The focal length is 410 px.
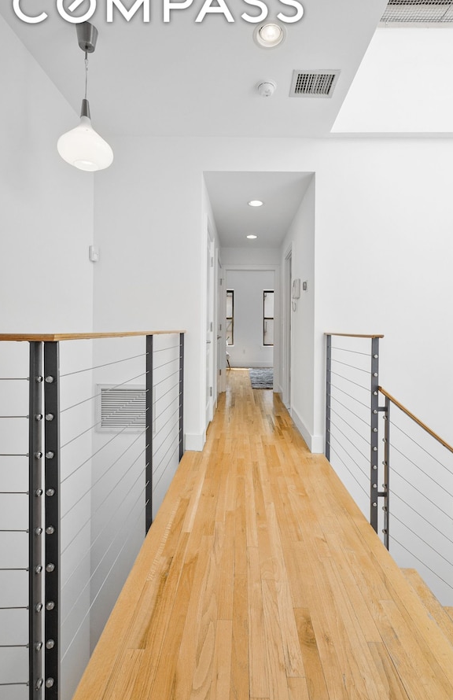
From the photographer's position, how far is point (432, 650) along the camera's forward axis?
141 centimetres

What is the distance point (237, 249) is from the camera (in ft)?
22.2

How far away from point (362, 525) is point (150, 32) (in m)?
2.92

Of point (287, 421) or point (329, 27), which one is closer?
point (329, 27)

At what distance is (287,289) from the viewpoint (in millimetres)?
5999

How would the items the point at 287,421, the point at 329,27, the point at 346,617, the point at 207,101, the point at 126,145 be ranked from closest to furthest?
the point at 346,617
the point at 329,27
the point at 207,101
the point at 126,145
the point at 287,421

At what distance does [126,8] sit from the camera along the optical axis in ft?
6.62

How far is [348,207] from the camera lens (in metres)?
3.39

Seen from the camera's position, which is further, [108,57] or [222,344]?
[222,344]

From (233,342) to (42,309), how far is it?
8.37 meters

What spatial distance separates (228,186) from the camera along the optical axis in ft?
12.4

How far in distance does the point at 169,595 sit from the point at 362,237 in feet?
9.62

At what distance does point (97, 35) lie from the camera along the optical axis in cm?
218

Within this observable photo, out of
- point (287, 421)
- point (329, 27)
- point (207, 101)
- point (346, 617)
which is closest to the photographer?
point (346, 617)

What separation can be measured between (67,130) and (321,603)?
3301 mm

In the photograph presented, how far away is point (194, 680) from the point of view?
4.19 ft

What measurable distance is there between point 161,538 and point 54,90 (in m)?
2.90

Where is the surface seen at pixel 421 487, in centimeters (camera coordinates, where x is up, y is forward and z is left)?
(-117, 351, -167)

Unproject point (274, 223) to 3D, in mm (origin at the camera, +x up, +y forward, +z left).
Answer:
(1614, 5147, -617)

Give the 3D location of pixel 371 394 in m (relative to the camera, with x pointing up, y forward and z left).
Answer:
(-0.27, 2.46, -0.88)

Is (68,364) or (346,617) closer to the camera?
(346,617)

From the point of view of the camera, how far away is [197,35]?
2.20 meters

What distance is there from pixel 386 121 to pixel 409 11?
28.0 inches
